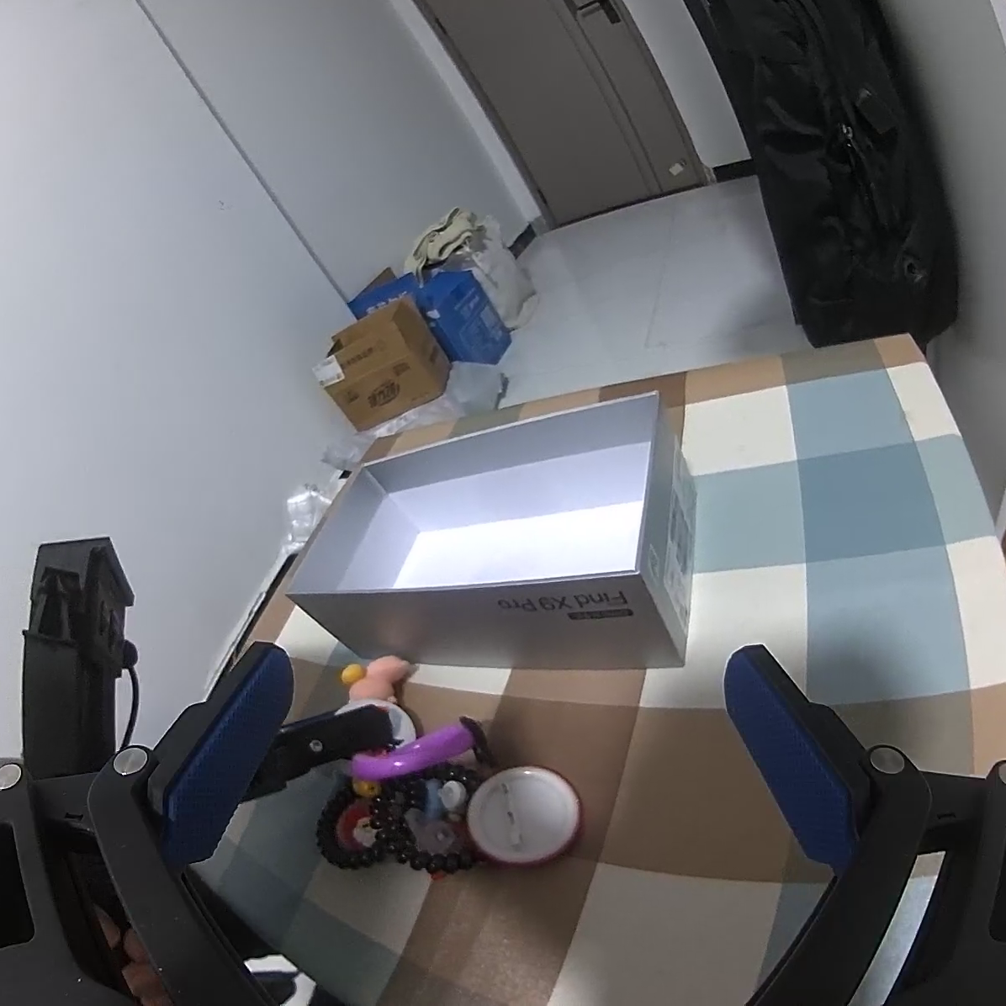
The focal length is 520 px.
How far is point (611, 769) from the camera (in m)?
0.169
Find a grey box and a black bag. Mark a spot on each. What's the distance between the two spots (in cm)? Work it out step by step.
Grey box: pixel (541, 541), depth: about 27.3 cm
Black bag: pixel (849, 180), depth: about 27.9 cm
Offset across the image: about 36.1 cm
Depth offset = 27.9 - 27.3 = 0.6 cm
Straight-line distance = sqrt(offset across the image^2 + depth offset^2) = sqrt(36.1^2 + 0.6^2) = 36.1 cm
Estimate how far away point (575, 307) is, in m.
1.538
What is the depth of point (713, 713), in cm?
16.5
